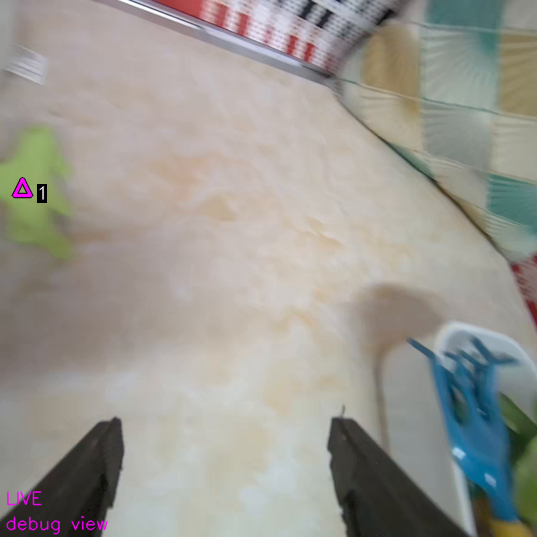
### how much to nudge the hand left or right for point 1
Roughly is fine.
Left: 11 cm

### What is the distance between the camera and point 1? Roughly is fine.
17 cm

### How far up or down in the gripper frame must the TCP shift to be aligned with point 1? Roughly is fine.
Up: 5 cm

